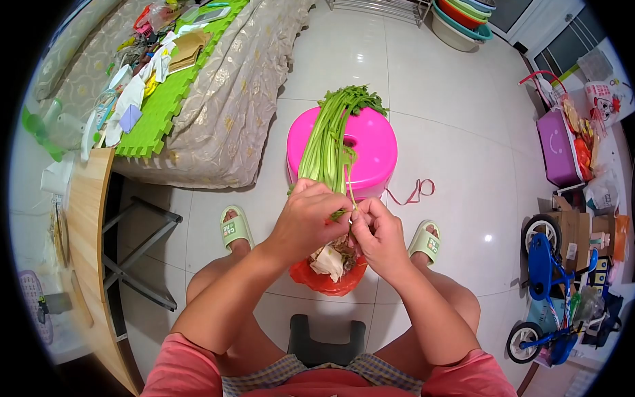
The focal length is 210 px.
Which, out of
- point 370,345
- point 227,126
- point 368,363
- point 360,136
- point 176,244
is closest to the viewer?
point 368,363

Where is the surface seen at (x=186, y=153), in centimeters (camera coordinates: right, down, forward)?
(-30.9, -10.5, 41.3)

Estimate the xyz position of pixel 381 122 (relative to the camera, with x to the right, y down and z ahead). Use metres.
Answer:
(0.173, -0.209, 0.529)

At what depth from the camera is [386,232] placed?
24.3 cm

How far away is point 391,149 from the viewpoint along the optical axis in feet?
1.708

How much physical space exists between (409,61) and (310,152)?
1.257 meters

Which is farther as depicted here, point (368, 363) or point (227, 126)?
point (227, 126)

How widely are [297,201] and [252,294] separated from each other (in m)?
0.133

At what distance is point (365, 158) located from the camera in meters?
0.518

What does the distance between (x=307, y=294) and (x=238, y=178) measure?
48.0 cm

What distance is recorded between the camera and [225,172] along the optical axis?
0.514 metres

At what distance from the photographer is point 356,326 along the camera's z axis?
0.677 m

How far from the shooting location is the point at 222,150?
46.5 cm

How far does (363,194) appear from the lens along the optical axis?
58.4cm

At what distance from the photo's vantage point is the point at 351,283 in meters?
0.546

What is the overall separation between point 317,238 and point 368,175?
314 millimetres

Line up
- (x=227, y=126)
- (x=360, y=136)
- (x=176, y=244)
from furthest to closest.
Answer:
1. (x=176, y=244)
2. (x=360, y=136)
3. (x=227, y=126)

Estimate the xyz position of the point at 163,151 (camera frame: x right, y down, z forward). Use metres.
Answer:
(-0.376, -0.112, 0.400)

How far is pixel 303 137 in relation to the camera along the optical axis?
0.528 metres

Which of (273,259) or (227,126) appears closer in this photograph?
(273,259)

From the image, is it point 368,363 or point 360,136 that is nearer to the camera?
point 368,363

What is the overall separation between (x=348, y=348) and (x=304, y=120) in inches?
27.66

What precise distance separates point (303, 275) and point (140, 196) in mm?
910
